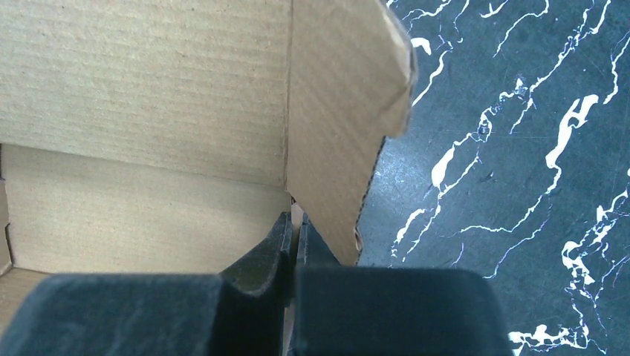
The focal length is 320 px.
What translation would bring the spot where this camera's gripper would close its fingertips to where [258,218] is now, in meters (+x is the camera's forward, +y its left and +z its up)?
(0.033, 0.024, -0.003)

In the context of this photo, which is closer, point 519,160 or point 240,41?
point 240,41

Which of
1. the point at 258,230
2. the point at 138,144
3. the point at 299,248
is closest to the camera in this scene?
the point at 299,248

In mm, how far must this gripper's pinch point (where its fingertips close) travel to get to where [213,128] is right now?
59

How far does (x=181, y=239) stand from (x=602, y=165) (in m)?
0.264

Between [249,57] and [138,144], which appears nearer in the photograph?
[249,57]

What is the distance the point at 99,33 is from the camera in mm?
141

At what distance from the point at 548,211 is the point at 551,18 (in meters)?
0.120

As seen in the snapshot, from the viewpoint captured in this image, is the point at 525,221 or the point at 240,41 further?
the point at 525,221

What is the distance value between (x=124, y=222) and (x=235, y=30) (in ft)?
0.424

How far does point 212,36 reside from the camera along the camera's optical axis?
0.138m

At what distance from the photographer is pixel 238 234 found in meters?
0.186

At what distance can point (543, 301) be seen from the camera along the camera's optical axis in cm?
20.5

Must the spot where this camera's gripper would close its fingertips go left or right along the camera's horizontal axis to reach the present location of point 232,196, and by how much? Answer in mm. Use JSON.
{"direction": "left", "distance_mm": 38}

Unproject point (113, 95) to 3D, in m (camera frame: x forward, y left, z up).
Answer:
(0.152, 0.096, 0.041)

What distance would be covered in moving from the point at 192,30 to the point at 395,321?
0.146 meters

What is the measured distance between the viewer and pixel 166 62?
14.4cm

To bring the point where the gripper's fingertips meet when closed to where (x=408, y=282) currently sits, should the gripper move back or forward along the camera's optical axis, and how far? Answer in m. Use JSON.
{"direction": "back", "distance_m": 0.116}

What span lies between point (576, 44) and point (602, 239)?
124 mm

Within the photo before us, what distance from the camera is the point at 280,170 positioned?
0.524ft

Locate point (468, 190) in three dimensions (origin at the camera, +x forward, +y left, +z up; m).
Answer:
(0.202, -0.096, -0.006)

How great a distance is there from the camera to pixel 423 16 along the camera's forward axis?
0.196 m

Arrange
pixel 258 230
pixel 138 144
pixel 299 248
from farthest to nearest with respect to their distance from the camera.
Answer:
pixel 258 230, pixel 138 144, pixel 299 248

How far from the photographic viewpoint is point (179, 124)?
15.5 centimetres

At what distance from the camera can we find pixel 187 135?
0.157m

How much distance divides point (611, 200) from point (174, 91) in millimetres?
264

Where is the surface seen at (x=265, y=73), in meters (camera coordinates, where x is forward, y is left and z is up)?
(0.142, 0.022, 0.048)
